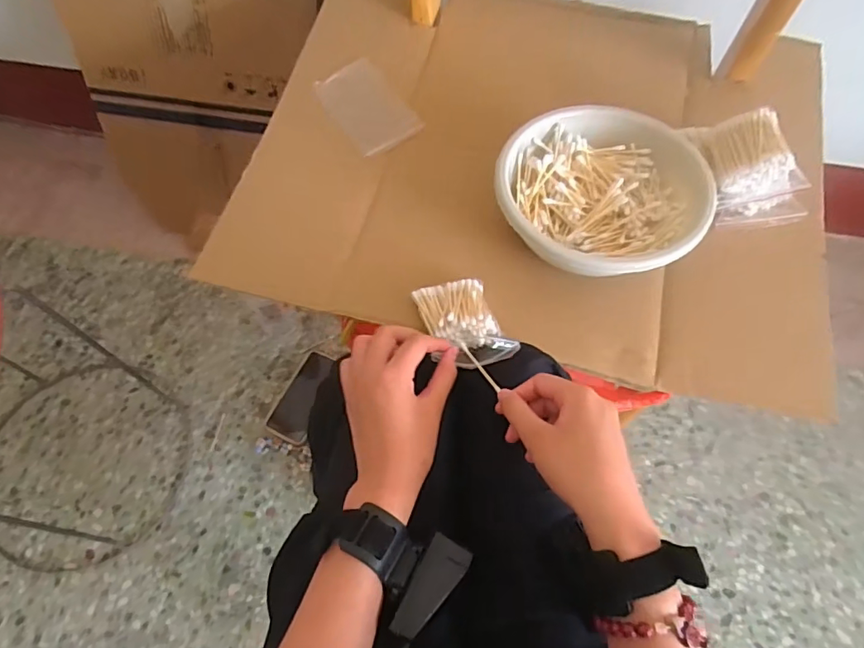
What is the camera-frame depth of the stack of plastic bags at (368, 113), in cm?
60.9
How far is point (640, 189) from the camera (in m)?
0.49
